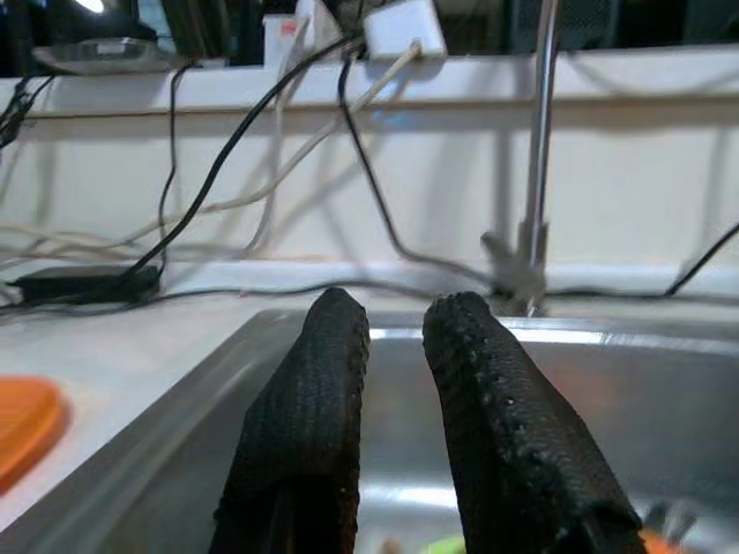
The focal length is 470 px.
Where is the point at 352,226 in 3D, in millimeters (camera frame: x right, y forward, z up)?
(-19, 521, 50)

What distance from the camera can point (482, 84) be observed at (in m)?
0.440

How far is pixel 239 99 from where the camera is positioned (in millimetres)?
470

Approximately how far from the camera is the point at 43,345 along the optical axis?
395 mm

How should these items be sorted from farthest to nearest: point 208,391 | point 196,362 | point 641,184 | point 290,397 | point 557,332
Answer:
point 641,184, point 557,332, point 196,362, point 208,391, point 290,397

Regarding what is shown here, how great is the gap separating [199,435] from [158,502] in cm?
5.1

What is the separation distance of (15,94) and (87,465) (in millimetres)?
464

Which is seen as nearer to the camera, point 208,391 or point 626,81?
point 208,391

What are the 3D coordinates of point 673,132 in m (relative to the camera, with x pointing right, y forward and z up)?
(0.301, 0.452, 0.137)

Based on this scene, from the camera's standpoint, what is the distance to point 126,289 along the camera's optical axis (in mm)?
496

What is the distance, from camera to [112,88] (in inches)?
19.26

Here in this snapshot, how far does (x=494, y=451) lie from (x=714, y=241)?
0.540 metres

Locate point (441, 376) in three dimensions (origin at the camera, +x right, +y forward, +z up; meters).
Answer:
(0.013, 0.085, -0.020)

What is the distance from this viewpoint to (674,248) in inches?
18.90

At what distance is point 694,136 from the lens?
1.481 ft

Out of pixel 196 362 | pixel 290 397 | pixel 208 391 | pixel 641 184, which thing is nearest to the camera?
pixel 290 397

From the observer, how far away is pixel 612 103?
0.444m

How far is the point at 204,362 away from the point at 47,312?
0.241 meters

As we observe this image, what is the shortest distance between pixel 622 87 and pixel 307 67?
0.983 ft

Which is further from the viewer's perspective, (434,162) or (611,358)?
(434,162)

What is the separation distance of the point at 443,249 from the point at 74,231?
441 millimetres

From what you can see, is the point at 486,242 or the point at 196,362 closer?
the point at 196,362

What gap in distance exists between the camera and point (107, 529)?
0.654 feet
